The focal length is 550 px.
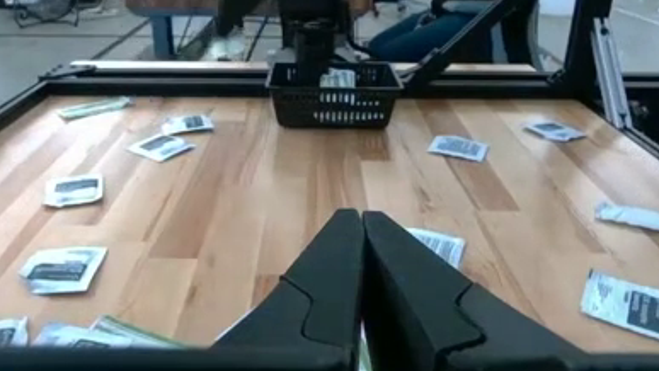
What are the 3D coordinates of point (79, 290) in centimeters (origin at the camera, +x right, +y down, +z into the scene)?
(-16.9, 7.0, 37.3)

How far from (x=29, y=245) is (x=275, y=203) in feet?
0.643

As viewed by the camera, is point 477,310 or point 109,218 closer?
point 477,310

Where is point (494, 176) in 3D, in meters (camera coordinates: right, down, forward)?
(0.161, -0.010, 0.544)

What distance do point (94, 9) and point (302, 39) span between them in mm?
4137

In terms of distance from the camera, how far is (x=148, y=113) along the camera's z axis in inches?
26.49

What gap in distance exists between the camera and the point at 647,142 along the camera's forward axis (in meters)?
0.619

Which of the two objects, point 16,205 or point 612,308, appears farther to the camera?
point 16,205

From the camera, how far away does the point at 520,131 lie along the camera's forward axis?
65.2 centimetres

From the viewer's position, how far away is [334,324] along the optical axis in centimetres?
6.4

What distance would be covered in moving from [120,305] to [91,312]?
18 millimetres

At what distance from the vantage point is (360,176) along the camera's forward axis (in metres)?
0.536

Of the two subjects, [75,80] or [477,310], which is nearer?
[477,310]

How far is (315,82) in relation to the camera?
2.234 ft

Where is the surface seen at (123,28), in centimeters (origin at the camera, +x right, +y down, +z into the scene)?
(-140.1, -107.0, 364.2)

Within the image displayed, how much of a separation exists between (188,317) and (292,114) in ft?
1.082

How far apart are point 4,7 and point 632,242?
15.218 ft

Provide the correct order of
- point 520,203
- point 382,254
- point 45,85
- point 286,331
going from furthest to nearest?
point 45,85 → point 520,203 → point 382,254 → point 286,331

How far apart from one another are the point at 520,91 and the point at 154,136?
0.488 meters

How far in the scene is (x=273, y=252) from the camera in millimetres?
421

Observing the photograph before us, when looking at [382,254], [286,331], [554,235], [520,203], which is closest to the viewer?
[286,331]

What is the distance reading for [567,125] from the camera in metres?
0.672

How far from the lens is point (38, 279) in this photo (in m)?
0.381
